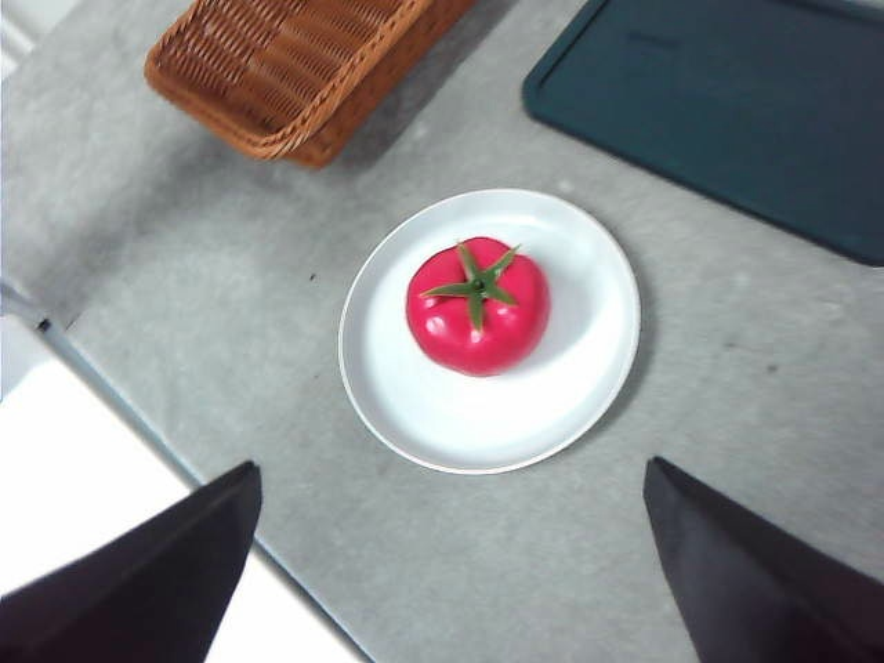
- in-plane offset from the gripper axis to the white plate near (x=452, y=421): 1 mm left, 115 mm down
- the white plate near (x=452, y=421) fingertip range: 251 mm
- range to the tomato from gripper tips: 212 mm
